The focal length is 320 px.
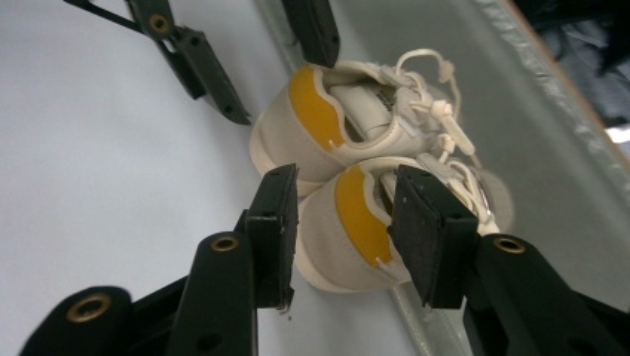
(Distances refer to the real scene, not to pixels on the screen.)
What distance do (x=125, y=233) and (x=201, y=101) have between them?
0.100 meters

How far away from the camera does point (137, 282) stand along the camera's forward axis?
0.173 meters

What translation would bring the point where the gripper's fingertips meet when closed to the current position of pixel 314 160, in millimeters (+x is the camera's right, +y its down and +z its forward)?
(-9, -15, 56)

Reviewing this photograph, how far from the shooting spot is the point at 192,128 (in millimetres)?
217

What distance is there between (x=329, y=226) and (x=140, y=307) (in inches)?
3.75

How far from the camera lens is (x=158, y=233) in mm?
185

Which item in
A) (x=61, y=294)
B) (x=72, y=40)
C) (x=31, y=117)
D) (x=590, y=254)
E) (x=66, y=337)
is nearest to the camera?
(x=66, y=337)

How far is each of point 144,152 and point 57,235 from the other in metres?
0.064

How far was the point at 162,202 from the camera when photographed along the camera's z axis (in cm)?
19.2

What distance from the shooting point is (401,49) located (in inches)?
11.71

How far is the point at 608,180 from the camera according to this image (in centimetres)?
29.6

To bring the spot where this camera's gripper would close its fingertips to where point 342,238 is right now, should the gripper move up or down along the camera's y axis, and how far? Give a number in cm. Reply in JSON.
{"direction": "down", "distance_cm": 2.0}

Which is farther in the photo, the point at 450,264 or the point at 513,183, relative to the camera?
the point at 513,183

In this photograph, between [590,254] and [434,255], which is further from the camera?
[590,254]

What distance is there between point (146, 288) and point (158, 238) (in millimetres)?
28

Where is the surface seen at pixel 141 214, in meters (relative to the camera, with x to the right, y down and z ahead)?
(-0.100, 0.021, 0.187)

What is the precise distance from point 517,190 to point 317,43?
21.8 cm

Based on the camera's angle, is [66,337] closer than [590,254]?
Yes

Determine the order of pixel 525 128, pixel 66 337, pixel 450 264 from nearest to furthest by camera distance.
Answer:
1. pixel 66 337
2. pixel 450 264
3. pixel 525 128

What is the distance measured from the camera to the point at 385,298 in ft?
0.668

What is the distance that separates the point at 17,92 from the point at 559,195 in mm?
406

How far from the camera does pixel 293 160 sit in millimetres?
174

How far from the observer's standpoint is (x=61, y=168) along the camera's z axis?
186 mm

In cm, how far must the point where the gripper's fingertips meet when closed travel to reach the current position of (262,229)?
4.5

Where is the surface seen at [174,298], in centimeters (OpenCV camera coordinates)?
(-2.8, 2.5, 6.5)

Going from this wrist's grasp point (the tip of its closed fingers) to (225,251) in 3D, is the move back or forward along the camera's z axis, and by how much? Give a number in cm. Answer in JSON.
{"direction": "back", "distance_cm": 4.5}

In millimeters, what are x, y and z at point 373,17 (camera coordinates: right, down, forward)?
(56, -153, 306)
